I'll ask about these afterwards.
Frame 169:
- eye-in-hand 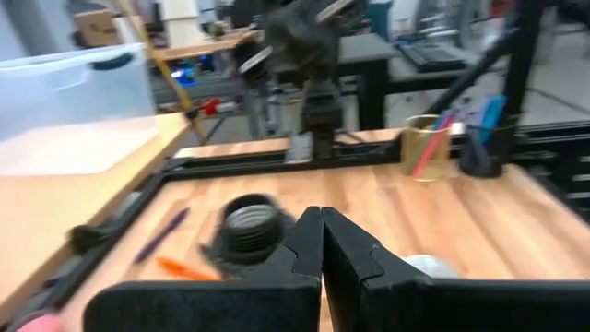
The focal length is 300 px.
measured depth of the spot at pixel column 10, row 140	27.7 inches
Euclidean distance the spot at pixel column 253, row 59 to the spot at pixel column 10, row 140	26.5 inches
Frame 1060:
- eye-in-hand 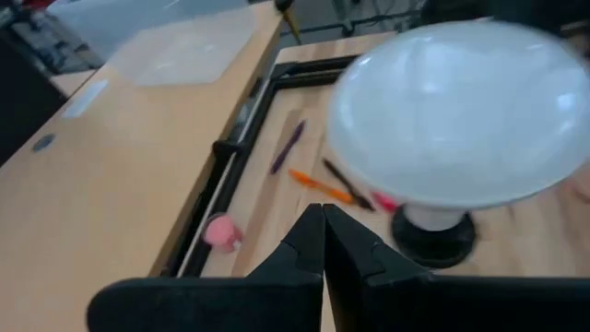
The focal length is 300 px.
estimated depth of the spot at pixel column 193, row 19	26.8 inches
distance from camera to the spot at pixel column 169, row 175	24.1 inches
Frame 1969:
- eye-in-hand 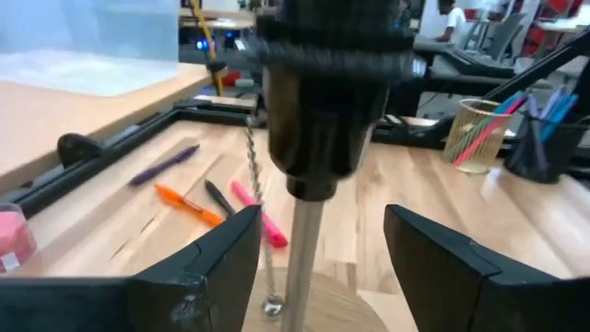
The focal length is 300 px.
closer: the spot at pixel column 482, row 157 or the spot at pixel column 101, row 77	the spot at pixel column 482, row 157
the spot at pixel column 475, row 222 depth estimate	14.1 inches
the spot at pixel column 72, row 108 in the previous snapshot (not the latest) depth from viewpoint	38.7 inches
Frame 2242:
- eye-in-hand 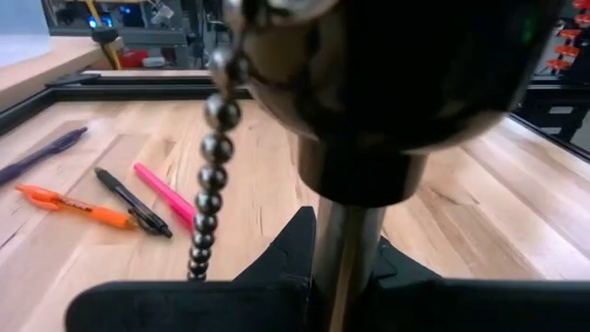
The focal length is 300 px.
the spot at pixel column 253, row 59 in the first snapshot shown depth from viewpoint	17.9 inches
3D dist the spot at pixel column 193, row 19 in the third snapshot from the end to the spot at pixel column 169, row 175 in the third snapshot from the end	14.3 inches
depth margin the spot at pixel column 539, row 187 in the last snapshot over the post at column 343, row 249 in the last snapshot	8.7 inches
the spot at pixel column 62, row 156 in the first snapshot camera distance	28.3 inches
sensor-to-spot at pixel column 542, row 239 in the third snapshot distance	13.3 inches
